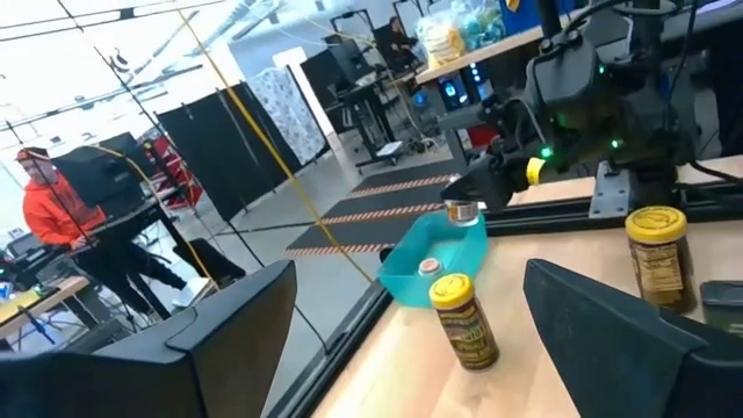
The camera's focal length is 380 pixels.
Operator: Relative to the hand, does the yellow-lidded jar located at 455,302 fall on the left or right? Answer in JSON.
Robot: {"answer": "right"}
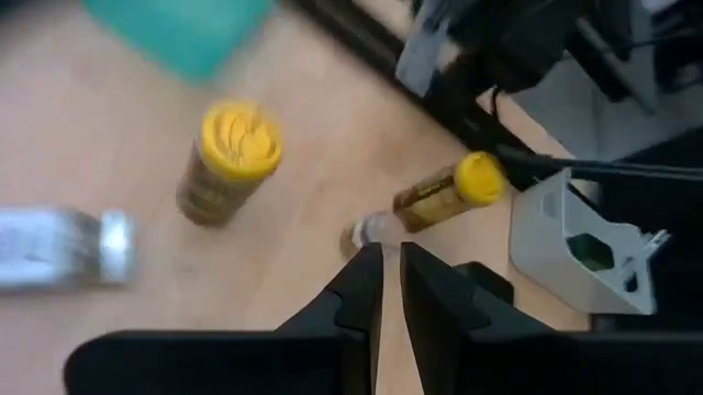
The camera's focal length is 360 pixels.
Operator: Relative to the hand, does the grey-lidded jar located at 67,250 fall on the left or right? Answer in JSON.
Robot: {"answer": "left"}
